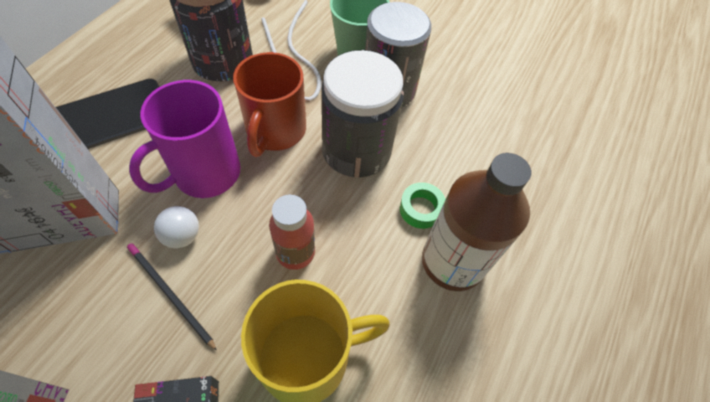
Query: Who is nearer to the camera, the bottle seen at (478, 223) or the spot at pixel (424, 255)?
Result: The bottle seen at (478, 223).
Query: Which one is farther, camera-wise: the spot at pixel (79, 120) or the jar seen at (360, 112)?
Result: The spot at pixel (79, 120).
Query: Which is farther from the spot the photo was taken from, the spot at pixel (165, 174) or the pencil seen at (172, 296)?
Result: The spot at pixel (165, 174).
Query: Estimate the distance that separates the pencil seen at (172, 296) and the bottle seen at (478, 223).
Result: Roughly 30.0 centimeters.
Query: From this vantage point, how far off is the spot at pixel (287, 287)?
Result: Roughly 36.3 centimeters.
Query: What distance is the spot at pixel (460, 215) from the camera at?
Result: Roughly 36.2 centimeters.
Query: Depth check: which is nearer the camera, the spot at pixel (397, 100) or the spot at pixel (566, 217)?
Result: The spot at pixel (397, 100).
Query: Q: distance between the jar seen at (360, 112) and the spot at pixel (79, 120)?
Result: Roughly 35.5 centimeters.
